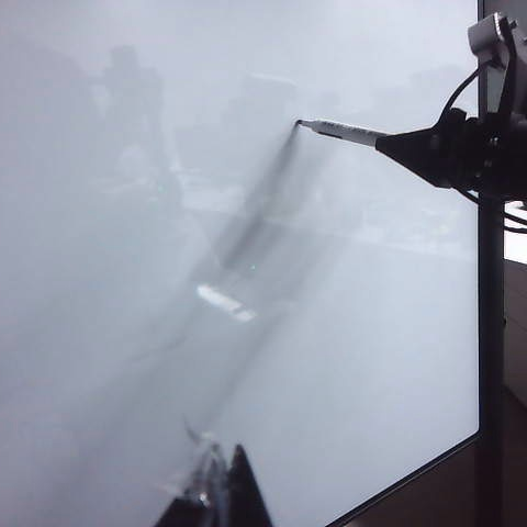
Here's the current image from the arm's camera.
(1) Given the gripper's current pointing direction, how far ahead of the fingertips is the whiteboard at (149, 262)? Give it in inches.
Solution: 13.3 inches.
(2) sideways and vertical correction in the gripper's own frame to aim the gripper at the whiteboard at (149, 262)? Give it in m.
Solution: You'd move 0.107 meters to the left and 0.142 meters down.
